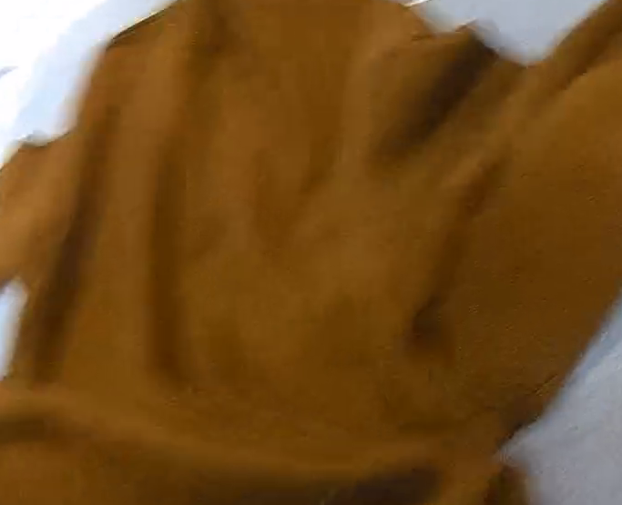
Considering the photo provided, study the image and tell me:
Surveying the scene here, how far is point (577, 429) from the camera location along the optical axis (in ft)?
0.600

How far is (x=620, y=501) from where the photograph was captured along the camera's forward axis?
0.544 ft

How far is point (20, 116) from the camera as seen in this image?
2.129 ft

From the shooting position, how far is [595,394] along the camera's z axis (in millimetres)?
184

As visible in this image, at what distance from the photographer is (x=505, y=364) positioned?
0.188 meters
